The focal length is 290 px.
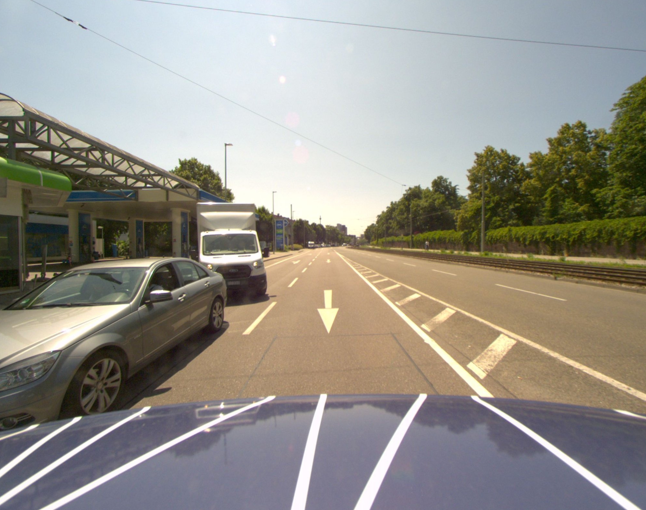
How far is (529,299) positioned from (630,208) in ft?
71.9

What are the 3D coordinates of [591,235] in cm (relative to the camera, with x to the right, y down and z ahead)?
(2127, -154, 2315)

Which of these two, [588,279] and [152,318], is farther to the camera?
[588,279]

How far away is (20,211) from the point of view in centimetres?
940

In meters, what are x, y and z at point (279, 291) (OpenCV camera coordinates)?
(-1.58, 1.34, 10.88)

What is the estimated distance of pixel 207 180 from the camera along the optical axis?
47632 millimetres

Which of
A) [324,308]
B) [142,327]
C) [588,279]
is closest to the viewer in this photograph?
[142,327]

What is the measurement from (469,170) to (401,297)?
4335 cm

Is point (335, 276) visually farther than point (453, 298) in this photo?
Yes

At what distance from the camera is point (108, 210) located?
25.6 meters

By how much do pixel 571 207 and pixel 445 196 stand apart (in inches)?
1569

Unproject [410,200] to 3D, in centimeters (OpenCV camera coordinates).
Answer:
(2389, -1485, 7948)

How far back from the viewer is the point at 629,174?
2402cm

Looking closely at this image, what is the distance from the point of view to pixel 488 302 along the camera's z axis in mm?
8000

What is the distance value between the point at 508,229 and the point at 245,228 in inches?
1332

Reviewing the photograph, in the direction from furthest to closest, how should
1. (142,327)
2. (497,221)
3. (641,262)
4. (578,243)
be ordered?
(497,221)
(578,243)
(641,262)
(142,327)

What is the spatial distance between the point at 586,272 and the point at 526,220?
35.4 meters

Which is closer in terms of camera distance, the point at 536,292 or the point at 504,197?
the point at 536,292

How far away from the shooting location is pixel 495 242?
36513mm

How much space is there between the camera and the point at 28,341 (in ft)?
8.81

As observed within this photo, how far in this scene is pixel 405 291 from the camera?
997 centimetres

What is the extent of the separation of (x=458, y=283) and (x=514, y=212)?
33.4 metres

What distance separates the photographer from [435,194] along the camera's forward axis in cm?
6681
